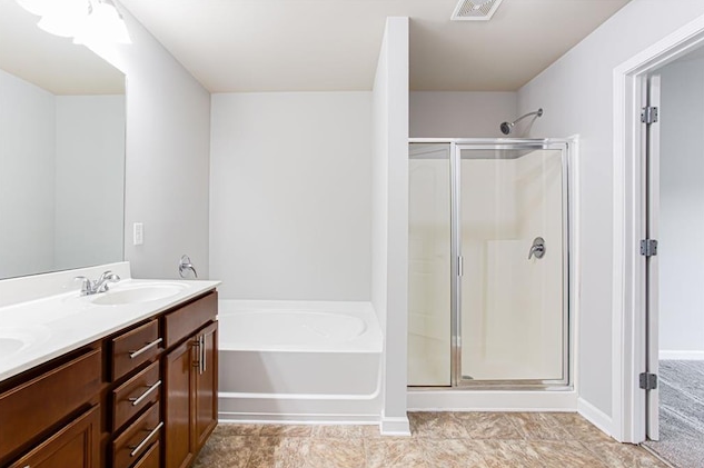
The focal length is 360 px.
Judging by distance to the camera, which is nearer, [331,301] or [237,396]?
[237,396]

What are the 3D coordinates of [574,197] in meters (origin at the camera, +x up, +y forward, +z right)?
(0.24, 2.40, 1.47)

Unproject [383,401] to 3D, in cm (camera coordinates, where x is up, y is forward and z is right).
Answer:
(-99, 213, 18)

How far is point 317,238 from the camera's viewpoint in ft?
10.8

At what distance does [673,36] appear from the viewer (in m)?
1.68

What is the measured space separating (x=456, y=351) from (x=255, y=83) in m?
2.64

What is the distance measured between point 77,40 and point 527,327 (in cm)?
310

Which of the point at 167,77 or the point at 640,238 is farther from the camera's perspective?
the point at 167,77

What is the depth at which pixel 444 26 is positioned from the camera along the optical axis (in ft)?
7.15

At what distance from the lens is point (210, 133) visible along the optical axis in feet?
10.8

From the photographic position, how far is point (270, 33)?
89.3 inches

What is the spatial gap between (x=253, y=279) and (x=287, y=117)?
4.93ft

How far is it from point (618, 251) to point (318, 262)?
220 centimetres

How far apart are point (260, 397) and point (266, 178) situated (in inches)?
73.7

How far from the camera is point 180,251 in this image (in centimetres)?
272

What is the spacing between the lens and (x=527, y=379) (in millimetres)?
2436

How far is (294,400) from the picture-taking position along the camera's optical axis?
2.17 m

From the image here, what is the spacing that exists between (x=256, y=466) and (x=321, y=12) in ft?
7.93

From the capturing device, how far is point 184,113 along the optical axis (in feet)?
8.96

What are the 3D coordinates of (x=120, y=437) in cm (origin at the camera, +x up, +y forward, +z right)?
(-62, 111, -71)

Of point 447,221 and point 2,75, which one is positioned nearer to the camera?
point 2,75

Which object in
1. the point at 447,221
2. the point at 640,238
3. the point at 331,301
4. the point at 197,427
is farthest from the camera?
the point at 331,301

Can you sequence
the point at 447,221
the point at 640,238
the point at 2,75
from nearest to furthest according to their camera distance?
the point at 2,75
the point at 640,238
the point at 447,221
